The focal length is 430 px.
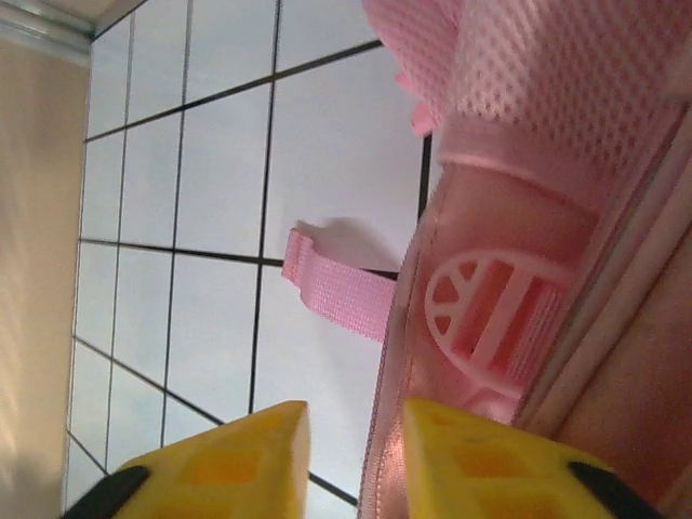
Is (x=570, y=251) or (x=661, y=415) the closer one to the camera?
(x=661, y=415)

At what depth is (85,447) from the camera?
15.97 inches

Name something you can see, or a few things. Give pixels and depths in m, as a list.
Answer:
- loose pink strap (341,287): 0.193 m

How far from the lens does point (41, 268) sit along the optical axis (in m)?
0.476

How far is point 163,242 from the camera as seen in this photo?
1.016 ft

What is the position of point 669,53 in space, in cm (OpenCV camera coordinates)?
(6.1, -4.0, 8.0)

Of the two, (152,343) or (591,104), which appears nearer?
(591,104)

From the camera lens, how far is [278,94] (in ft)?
0.745

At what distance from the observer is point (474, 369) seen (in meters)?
0.092

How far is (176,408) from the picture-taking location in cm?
29.1

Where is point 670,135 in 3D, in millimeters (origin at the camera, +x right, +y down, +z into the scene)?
(53, -21, 69)

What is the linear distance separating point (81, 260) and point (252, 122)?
29.4 centimetres

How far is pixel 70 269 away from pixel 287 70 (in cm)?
41.2

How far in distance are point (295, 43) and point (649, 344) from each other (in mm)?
211

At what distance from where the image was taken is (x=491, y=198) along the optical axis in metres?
0.092

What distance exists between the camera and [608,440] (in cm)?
6.9

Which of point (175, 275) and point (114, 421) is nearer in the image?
point (175, 275)

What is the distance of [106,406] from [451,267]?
38.6 centimetres
